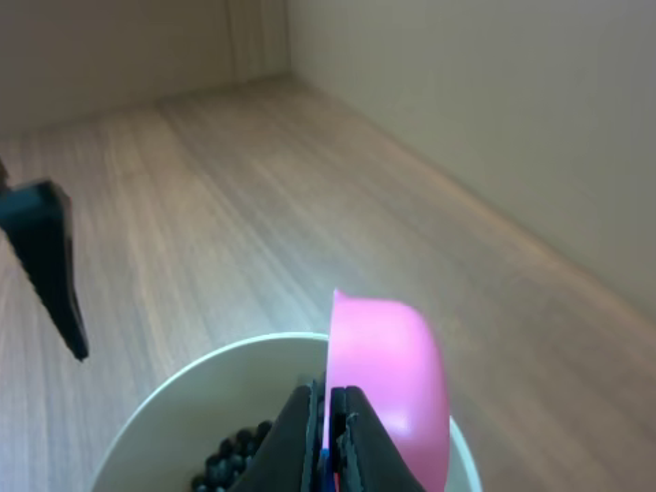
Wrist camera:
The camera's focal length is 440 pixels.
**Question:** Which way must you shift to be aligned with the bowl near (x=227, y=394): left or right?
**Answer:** left

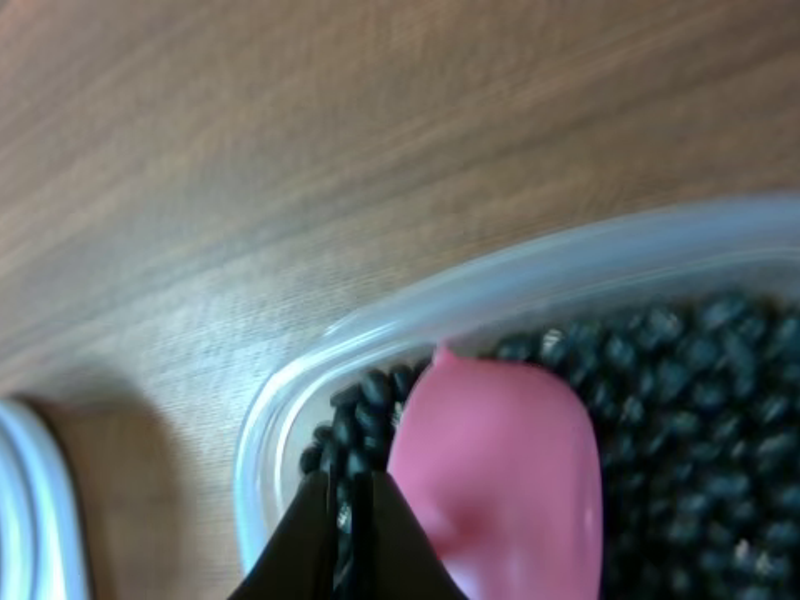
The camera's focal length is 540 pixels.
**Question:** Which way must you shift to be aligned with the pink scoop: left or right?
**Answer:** right

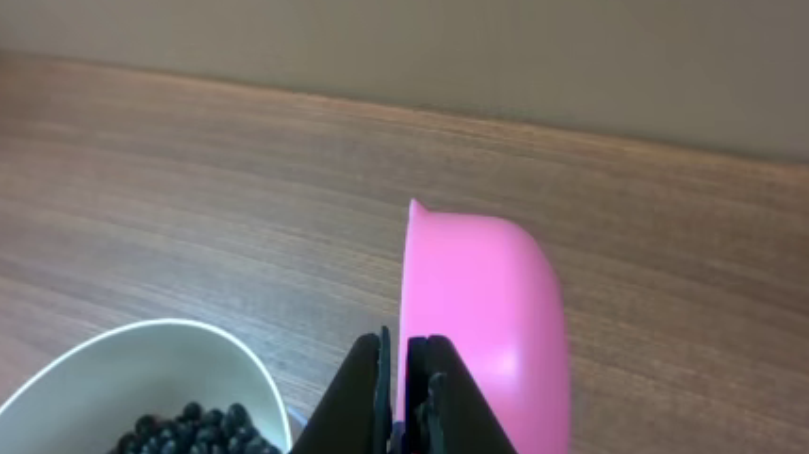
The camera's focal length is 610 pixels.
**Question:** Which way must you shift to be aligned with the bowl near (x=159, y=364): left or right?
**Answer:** left

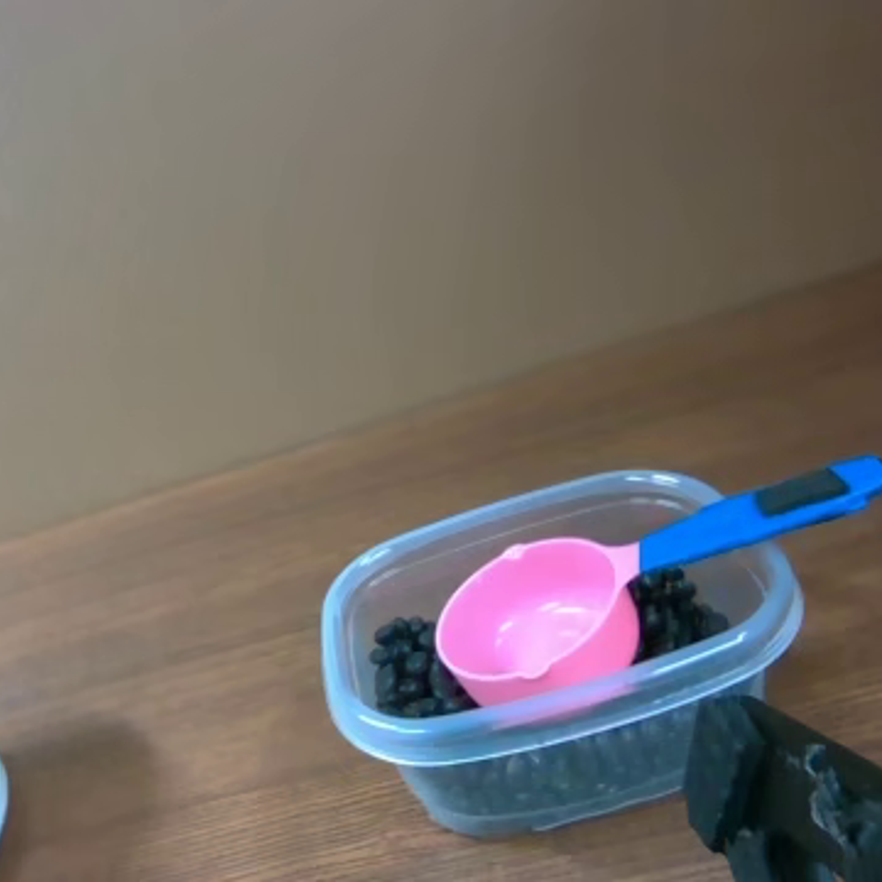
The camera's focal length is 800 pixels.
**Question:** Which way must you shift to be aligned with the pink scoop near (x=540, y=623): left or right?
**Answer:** right

